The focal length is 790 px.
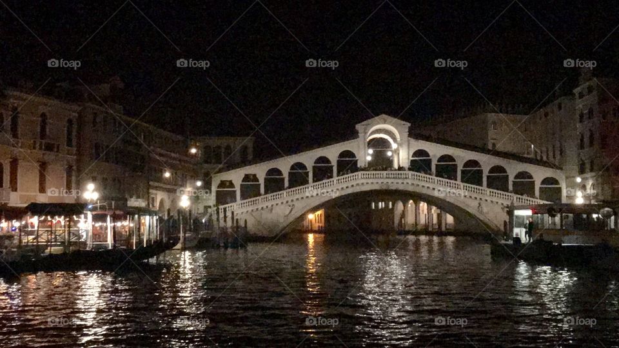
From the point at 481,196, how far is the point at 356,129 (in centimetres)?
814

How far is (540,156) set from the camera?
165 ft

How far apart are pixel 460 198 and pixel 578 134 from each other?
7441mm

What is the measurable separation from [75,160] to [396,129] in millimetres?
18375

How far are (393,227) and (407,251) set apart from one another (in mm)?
29874

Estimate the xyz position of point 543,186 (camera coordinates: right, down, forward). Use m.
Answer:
(13.10, 0.70, 44.34)

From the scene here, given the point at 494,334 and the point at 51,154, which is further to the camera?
the point at 51,154

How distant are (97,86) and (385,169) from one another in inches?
608

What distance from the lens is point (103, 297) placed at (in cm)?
1745

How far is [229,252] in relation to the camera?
3347 centimetres

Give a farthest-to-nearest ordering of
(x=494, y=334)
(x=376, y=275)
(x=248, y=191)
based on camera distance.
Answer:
(x=248, y=191)
(x=376, y=275)
(x=494, y=334)

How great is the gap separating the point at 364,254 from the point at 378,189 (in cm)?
944

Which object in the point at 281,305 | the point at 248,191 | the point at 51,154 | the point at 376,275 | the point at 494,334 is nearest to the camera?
the point at 494,334

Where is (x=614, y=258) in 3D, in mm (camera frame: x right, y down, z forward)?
(8958, 2474, 23266)

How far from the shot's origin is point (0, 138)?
1145 inches

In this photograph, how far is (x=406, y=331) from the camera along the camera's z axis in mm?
13531

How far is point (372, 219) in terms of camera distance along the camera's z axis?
68000 mm

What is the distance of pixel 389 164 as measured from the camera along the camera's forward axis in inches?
1843

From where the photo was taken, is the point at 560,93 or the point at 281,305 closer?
the point at 281,305

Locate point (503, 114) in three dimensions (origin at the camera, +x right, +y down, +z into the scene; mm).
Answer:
(13275, -4073, 54031)

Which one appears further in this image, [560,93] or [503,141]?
[503,141]

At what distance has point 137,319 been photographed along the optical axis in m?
14.6

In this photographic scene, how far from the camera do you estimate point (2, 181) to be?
2927 centimetres
